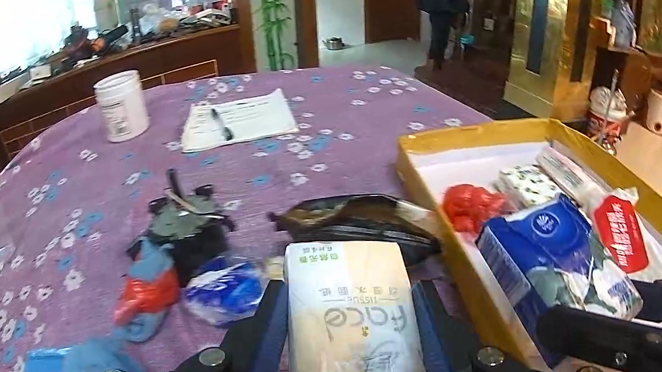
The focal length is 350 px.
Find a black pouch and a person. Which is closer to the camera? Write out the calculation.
Black pouch: at (357, 220), depth: about 23.9 cm
Person: at (441, 11), depth: about 273.6 cm
Compare the depths: 23.9 < 273.6
Closer: black pouch
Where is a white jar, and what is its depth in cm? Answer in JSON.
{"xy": [121, 105], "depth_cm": 47.1}
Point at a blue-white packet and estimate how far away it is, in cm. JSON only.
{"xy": [224, 290], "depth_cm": 21.8}
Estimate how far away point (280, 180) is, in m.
0.383
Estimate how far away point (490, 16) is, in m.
3.160
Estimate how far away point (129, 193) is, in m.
0.371
